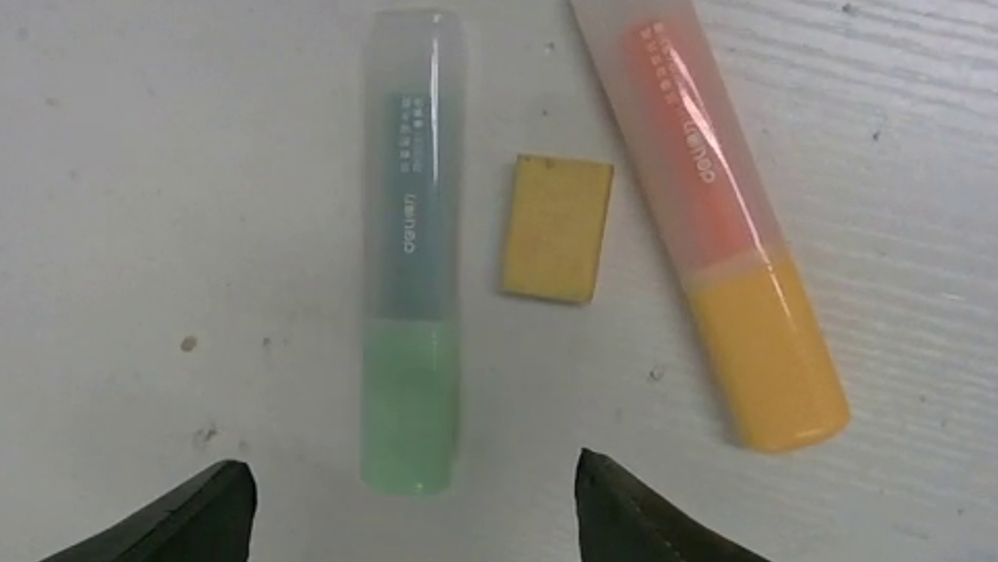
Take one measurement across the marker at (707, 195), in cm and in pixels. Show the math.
True size ≈ 2.4 cm
Edge pixels: (652, 217), (758, 175)
Size in pixels = √((758 − 652)² + (217 − 175)²) = 114 px
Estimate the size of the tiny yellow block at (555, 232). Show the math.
True size ≈ 3.1 cm
Edge pixels: (546, 296), (566, 161)
Size in pixels = √((566 − 546)² + (296 − 161)²) = 136 px
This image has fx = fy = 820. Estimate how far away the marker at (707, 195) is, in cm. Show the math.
Distance from the camera = focal length × true size / size in pixels = 820 × 2.4 / 114 = 17.3 cm
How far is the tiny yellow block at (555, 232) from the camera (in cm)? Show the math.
Distance from the camera = focal length × true size / size in pixels = 820 × 3.1 / 136 = 18.7 cm
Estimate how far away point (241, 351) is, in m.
0.229
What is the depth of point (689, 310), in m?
0.196
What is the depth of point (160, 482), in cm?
24.4
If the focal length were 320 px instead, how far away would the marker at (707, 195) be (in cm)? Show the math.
Distance from the camera = focal length × true size / size in pixels = 320 × 2.4 / 114 = 6.7 cm
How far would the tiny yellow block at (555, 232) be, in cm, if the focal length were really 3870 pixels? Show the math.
Distance from the camera = focal length × true size / size in pixels = 3870 × 3.1 / 136 = 88.2 cm
